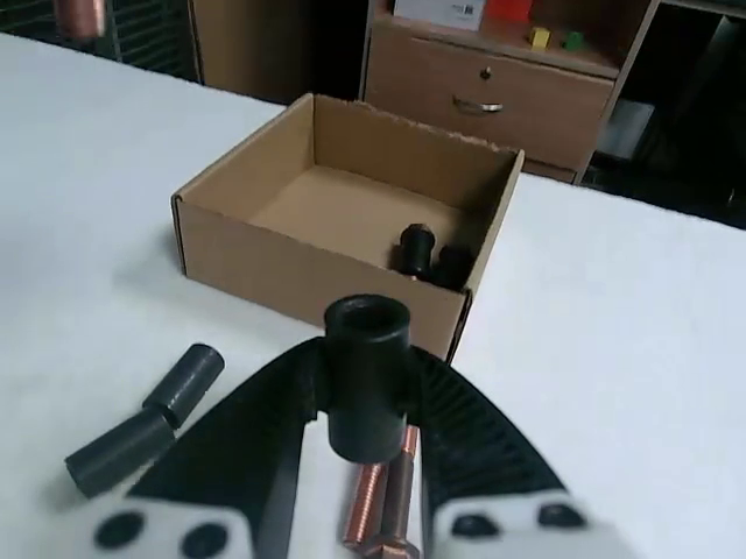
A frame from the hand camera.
how wide the box is? [millimetres] Answer: I'd estimate 154 millimetres.
If you measured straight from the loose copper bolt at (379, 502) to the upright black sleeve at (367, 351) with a ruler, what would you get? [millimetres] Answer: Just about 110 millimetres.
Which is more close to camera, the upright black sleeve or the box? Answer: The nearer one is the upright black sleeve.
Depth estimate for the loose copper bolt, please. [millimetres] Answer: It's 201 millimetres away.
